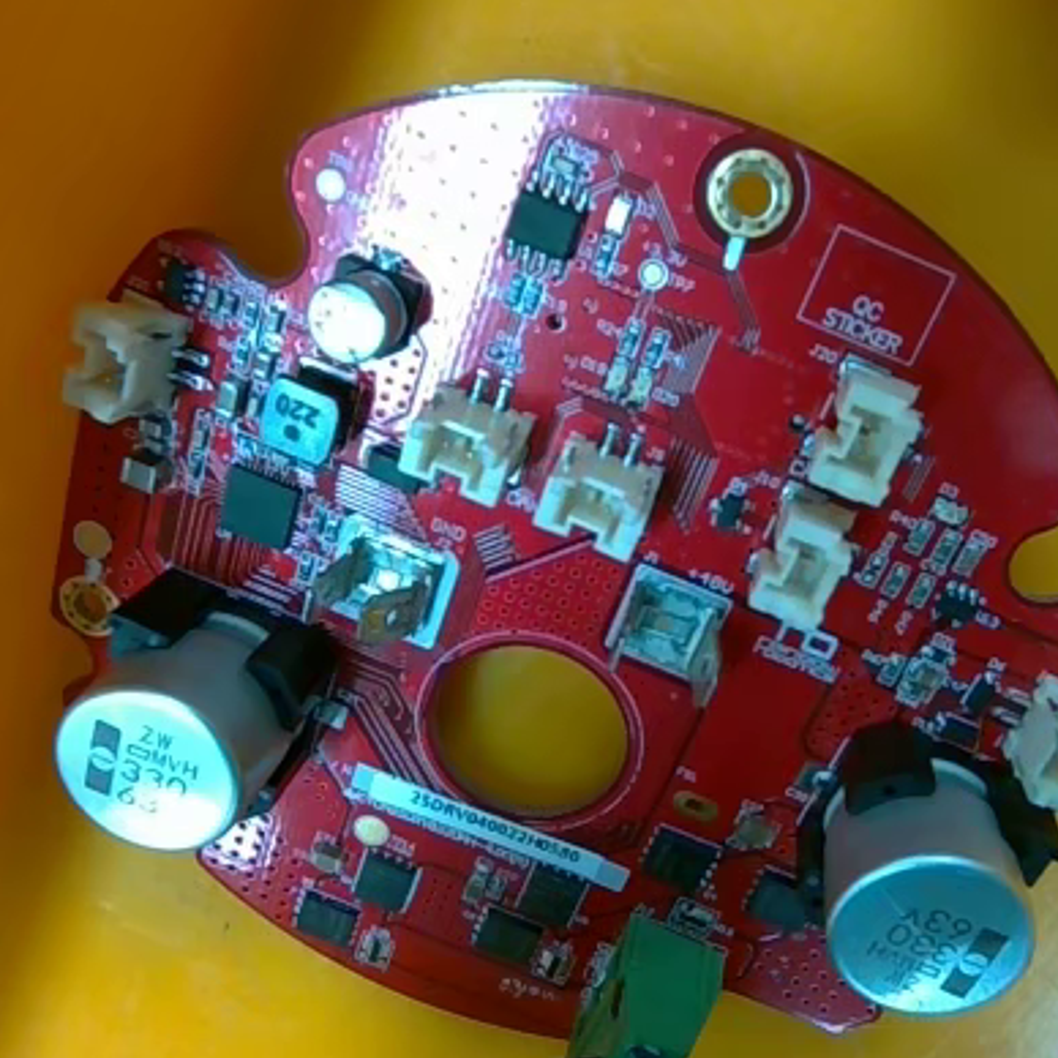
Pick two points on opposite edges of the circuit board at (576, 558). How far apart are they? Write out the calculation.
Real size ≈ 7.3 cm
Edges: (159, 237), (835, 757)
Size in the image = √((835 − 159)² + (757 − 237)²) = 853 px
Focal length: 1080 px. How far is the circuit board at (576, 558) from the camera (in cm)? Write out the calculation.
Distance from the camera = focal length × real size / size in the image = 1080 × 7.3 / 853 = 9.2 cm
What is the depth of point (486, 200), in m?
0.084
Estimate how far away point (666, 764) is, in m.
0.100
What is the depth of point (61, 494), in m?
0.096
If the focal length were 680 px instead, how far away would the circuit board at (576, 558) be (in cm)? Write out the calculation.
Distance from the camera = focal length × real size / size in the image = 680 × 7.3 / 853 = 5.8 cm
